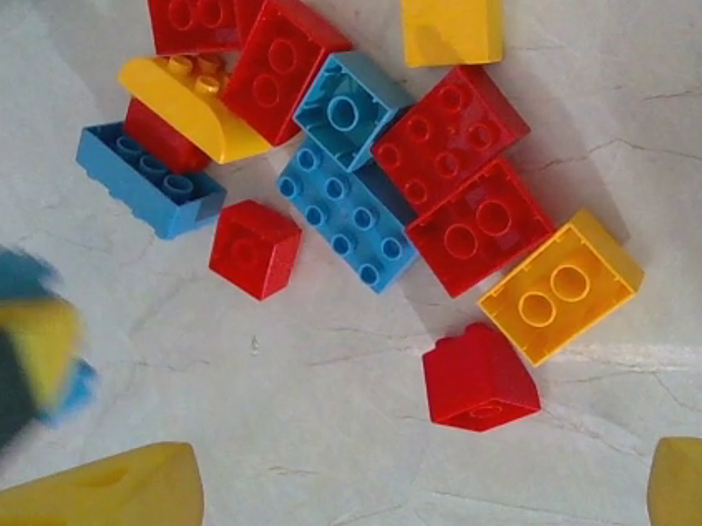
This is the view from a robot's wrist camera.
**Question:** closest to cam between the point at x=112, y=163 and the point at x=604, y=181?
[A] the point at x=604, y=181
[B] the point at x=112, y=163
**Answer:** A

**Question:** From the camera, how far is the point at x=291, y=93?
[A] 0.25 m
[B] 0.17 m
[C] 0.07 m
[D] 0.11 m
**Answer:** A

**Question:** Report the depth value at the point at x=586, y=475.
[A] 0.26 m
[B] 0.50 m
[C] 1.82 m
[D] 0.95 m
**Answer:** A

**Question:** Estimate the distance that separates the point at x=598, y=400 and the point at x=112, y=163.
[A] 0.23 m
[B] 0.48 m
[C] 0.11 m
**Answer:** A

